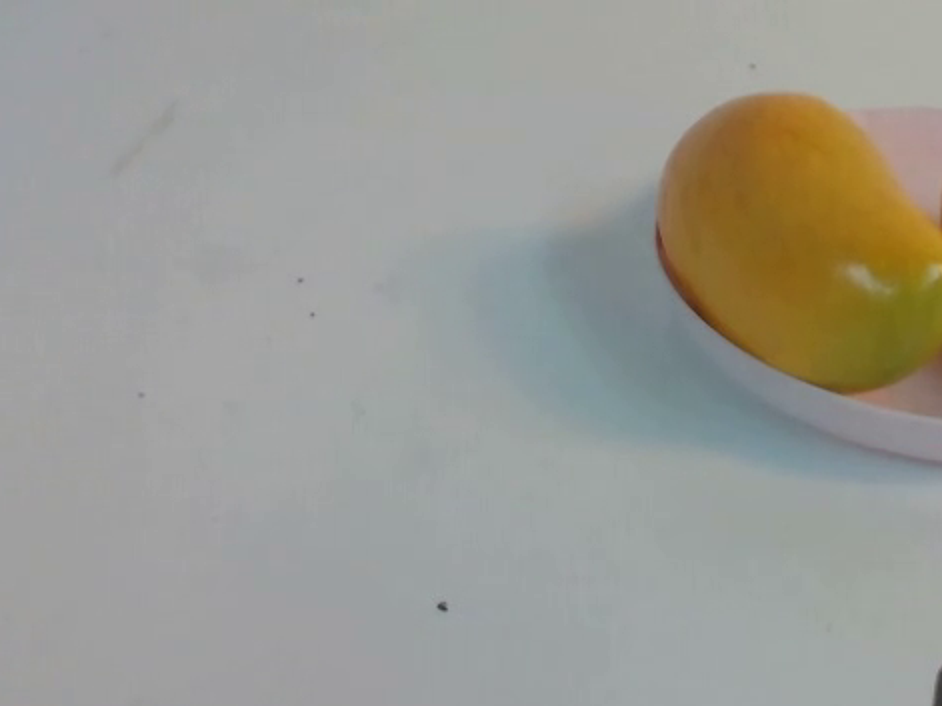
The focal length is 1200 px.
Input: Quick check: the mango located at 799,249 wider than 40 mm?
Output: Yes
